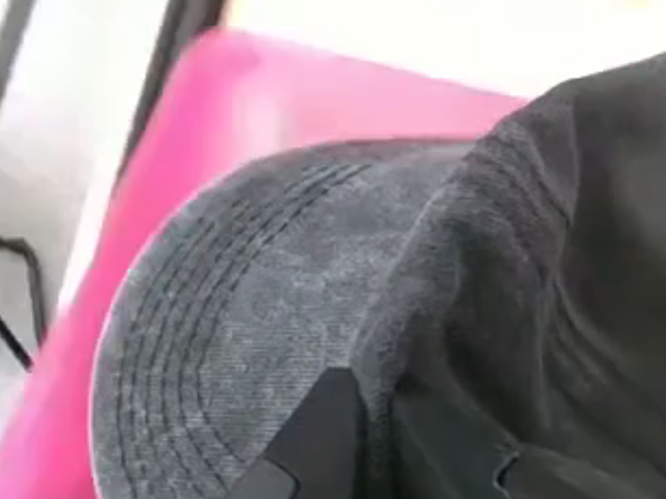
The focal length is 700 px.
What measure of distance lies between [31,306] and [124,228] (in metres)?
1.254

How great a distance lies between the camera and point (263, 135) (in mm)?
229

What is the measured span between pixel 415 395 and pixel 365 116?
0.149m

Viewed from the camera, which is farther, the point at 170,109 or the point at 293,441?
the point at 170,109

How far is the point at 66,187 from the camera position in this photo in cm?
144.4

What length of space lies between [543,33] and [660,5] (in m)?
0.041

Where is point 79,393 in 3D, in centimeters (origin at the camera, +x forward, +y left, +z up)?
(22.1, 8.2, -4.7)

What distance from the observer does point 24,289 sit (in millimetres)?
1372

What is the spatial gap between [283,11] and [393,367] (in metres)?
0.245

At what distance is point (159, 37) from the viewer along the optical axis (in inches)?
12.02

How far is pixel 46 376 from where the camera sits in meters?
0.219

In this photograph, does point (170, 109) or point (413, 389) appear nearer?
point (413, 389)

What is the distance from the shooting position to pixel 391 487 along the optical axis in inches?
3.53

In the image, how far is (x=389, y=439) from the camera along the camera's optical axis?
0.090 meters

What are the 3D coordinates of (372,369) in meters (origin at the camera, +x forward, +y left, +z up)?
(0.100, -0.005, -0.017)

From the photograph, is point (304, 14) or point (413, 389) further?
point (304, 14)

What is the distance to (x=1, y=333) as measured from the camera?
4.249 ft

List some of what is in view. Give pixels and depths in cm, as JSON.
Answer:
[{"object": "crown", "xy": [413, 356], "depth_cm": 10.3}]
